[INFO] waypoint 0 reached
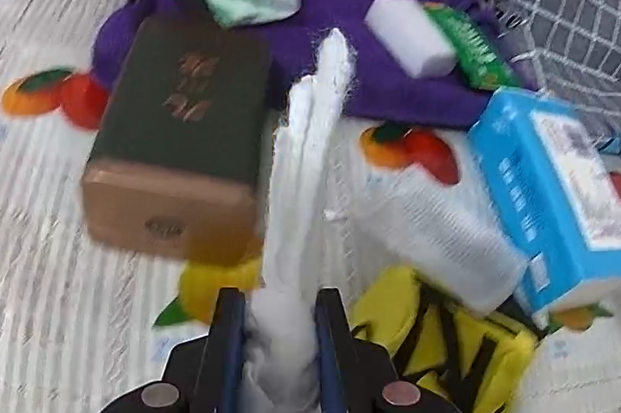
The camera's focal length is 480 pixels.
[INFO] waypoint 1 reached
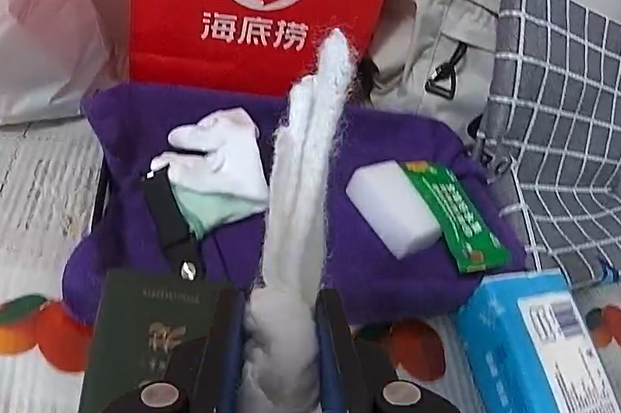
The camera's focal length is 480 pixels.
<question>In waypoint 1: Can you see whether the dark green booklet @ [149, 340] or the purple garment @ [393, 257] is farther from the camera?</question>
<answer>purple garment</answer>
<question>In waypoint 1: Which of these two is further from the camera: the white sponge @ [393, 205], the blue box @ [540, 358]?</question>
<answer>white sponge</answer>
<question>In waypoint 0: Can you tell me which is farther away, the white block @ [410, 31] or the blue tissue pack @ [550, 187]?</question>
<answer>white block</answer>
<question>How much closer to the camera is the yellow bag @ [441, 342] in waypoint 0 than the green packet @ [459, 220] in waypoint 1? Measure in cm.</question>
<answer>14.5</answer>
